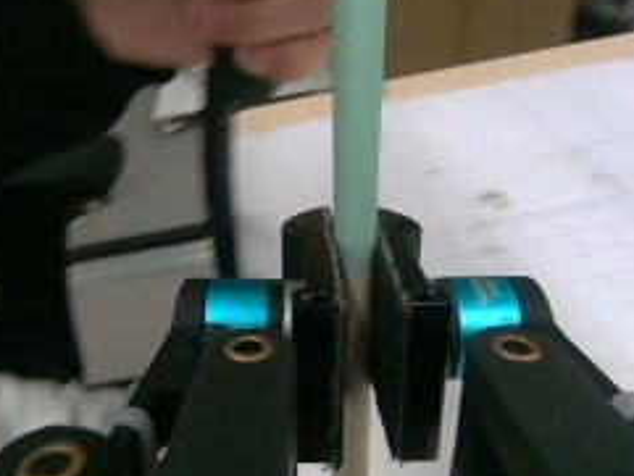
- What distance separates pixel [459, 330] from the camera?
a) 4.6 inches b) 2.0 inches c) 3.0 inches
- c) 3.0 inches
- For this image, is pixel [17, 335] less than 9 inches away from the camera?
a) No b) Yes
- a) No
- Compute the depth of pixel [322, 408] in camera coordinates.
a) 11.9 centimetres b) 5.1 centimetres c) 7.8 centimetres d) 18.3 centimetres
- c) 7.8 centimetres
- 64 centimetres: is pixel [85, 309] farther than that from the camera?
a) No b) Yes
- b) Yes
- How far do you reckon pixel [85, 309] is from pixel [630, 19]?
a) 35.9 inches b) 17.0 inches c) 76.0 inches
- c) 76.0 inches
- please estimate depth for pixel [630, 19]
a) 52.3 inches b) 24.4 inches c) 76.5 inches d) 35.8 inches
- c) 76.5 inches
